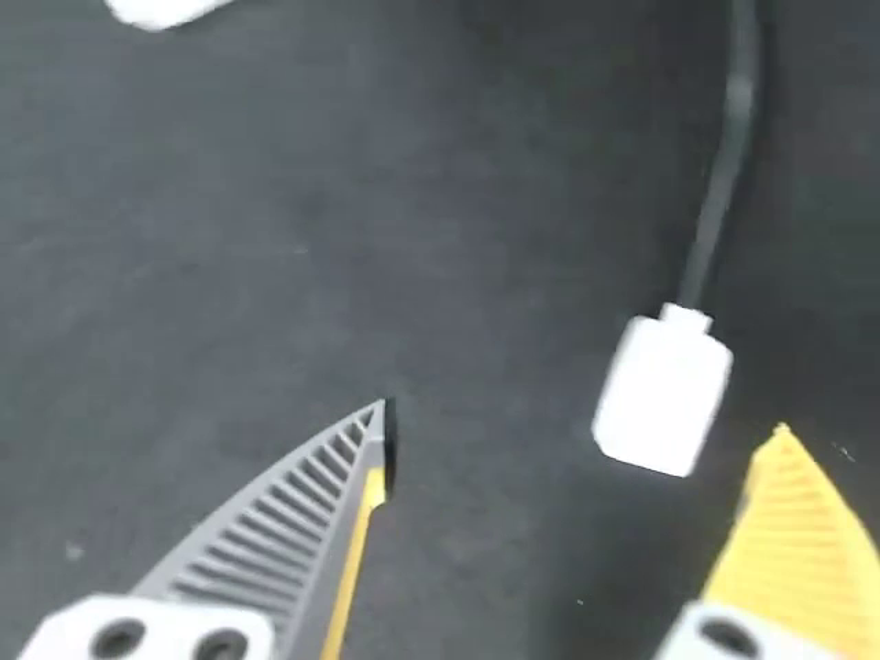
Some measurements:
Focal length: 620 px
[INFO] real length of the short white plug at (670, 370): 55 millimeters
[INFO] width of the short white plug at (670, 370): 37 millimeters
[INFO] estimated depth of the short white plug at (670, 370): 207 millimeters
